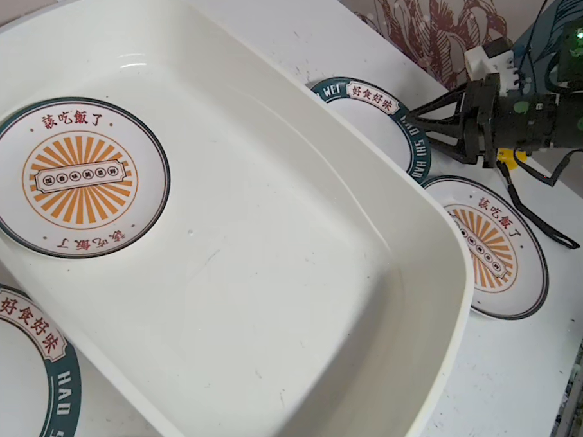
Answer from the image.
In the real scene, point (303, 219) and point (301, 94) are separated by 12.6cm, point to point.
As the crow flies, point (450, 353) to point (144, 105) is 38.7cm.
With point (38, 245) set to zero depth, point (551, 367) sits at 19.4cm.
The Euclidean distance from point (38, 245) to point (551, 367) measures 55.1cm.
